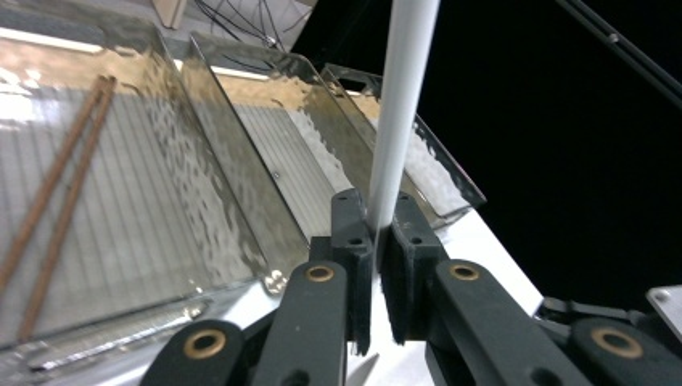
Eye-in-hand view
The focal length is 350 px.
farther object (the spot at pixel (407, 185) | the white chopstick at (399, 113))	The spot at pixel (407, 185)
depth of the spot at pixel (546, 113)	1.02 metres
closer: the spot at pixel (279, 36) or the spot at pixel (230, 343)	The spot at pixel (230, 343)
